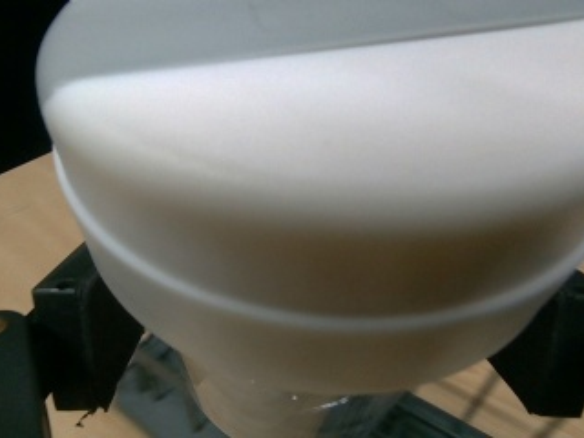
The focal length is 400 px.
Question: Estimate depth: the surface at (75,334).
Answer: The depth is 2.6 in.

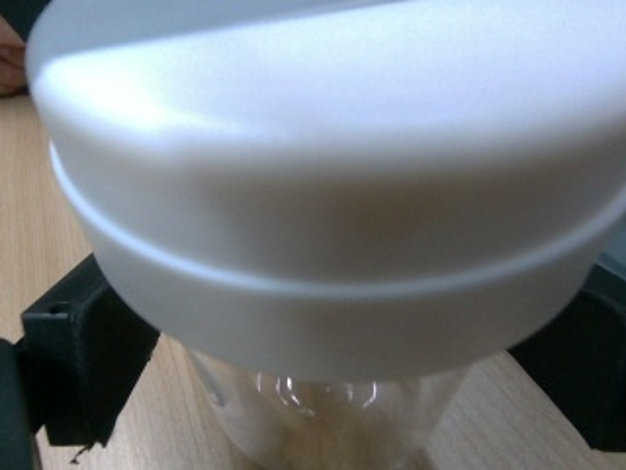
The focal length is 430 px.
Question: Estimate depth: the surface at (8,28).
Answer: The depth is 8.8 in.

